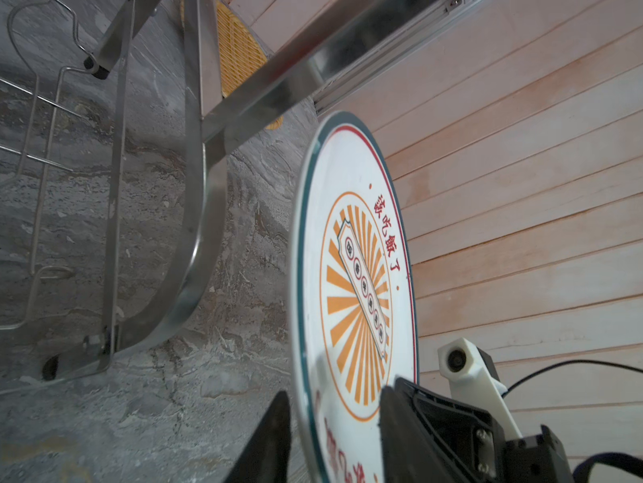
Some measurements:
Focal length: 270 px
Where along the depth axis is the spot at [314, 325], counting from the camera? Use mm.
94 mm.
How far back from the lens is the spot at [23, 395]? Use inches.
6.1 in.
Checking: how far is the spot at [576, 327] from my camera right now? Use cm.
42.7 cm.
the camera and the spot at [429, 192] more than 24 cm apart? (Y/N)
Y.
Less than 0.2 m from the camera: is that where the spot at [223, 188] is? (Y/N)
Y.
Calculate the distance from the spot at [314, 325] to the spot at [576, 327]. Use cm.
55.4 cm.
